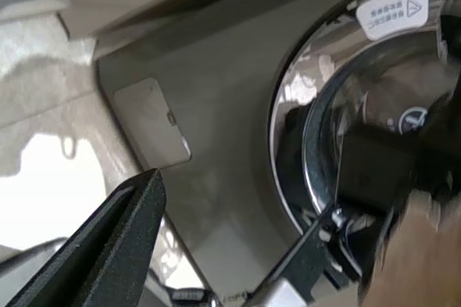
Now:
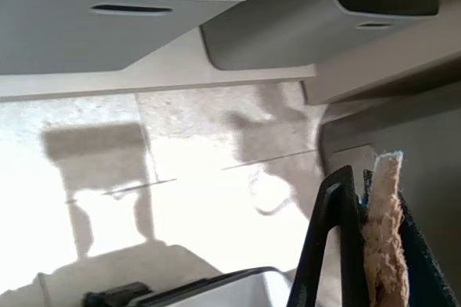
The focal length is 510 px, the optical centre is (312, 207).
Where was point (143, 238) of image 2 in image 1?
out of view
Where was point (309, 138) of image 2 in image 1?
[83, 79]
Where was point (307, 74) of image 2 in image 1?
[60, 5]
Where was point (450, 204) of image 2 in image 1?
[246, 125]
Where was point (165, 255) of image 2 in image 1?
out of view
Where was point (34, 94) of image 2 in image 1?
out of view
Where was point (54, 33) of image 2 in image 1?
out of view
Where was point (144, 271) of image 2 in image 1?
out of view
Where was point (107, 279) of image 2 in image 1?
out of view
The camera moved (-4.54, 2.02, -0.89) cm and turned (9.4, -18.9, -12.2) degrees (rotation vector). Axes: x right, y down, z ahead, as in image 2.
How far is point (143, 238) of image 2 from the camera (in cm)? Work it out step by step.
Same point in image 1: out of view, so can't triangulate
Estimated depth ≈ 80.8 cm
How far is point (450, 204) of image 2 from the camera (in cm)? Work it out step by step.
Same point in image 1: (246, 125)
Lens distortion: small
With the camera's turn undone = (246, 125) rotated by (-9.4, 18.9, 12.2) degrees = (425, 215)
Shift in x = 425 - 450 = -25 px
Pixels from centre = 425 - 312 = 113 px
Depth = (focal length · move right - pixels from centre · move ahead) / shift = (510 · (-4.54) - 113 · (-0.89)) / (-25) = (-2315.4 - (-100.57)) / (-25) = -2214.83 / (-25) = 88.6 cm
